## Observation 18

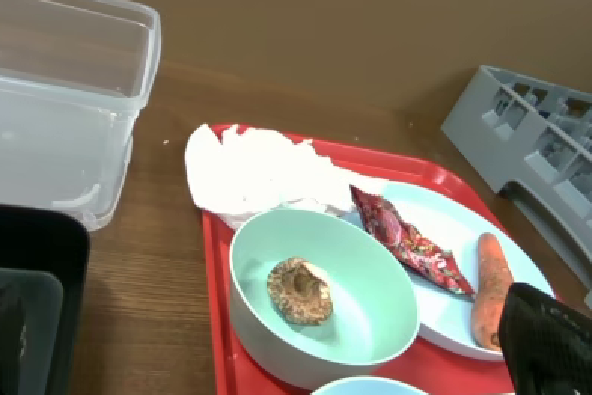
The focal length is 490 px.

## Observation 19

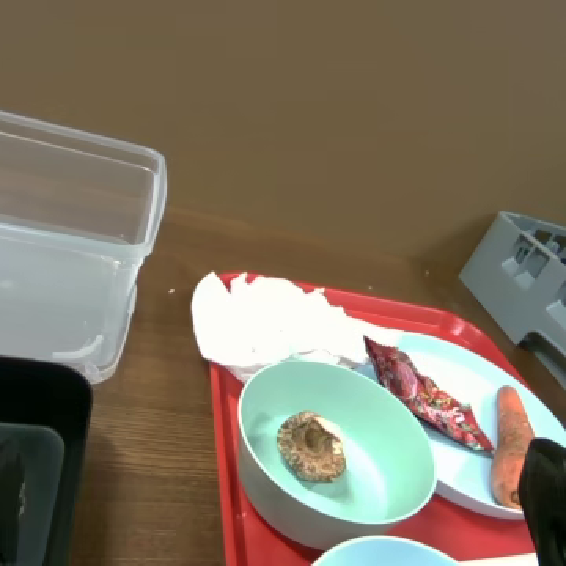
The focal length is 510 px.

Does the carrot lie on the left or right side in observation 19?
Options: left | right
right
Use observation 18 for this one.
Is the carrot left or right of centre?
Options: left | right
right
